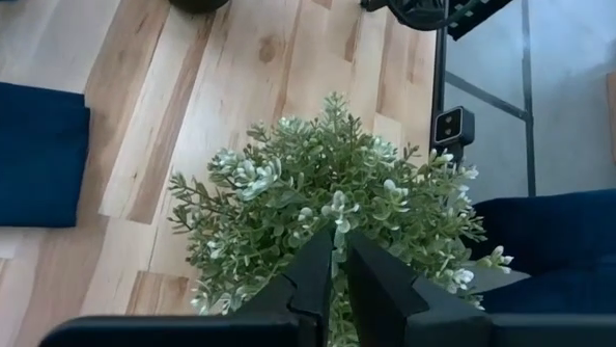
> If we only count the gripper's forward direction, how far is the bushy plant near (316,175) from the fingertips? No need to be exact.
78 mm or so.
> How far apart sideways are the gripper tips and the bushy plant near (316,175), and in what direction? No need to be exact.
Just about 9 mm to the left.
